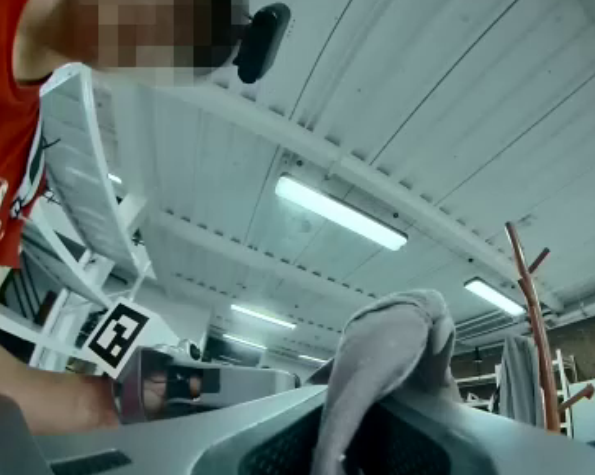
Need depth of the spot at pixel (x=195, y=226) from the camera. -> 3.34 meters from the camera.
How far is the spot at pixel (x=327, y=277) from me, looking through this camera? -> Its depth is about 3.53 meters.
Say how far the spot at pixel (x=195, y=226) is from the rack at (x=538, y=310). -> It comes to 3.54 meters.
